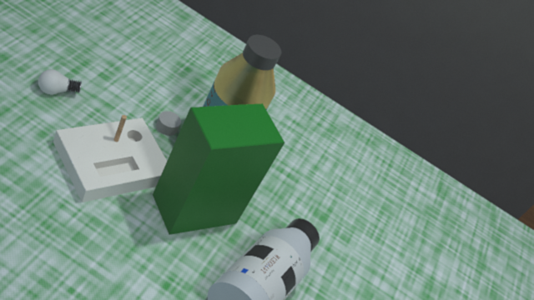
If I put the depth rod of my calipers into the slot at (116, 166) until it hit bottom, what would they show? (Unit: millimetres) 9
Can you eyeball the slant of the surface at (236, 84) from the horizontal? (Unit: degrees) 62
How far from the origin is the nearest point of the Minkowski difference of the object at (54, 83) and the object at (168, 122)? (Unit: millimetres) 75
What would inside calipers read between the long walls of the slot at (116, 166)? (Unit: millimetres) 15
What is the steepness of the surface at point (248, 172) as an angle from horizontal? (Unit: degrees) 90
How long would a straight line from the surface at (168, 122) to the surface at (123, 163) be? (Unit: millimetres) 70
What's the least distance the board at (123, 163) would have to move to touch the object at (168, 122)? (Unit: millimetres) 18
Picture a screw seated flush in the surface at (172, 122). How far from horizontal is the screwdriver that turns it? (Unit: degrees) 90
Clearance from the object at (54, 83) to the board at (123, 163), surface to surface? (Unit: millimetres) 45
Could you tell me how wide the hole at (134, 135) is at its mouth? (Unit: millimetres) 14
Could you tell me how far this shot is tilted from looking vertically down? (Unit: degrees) 49
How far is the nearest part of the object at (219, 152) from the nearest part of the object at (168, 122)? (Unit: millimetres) 65
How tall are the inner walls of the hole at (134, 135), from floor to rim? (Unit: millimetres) 11
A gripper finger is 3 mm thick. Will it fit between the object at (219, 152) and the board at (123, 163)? yes
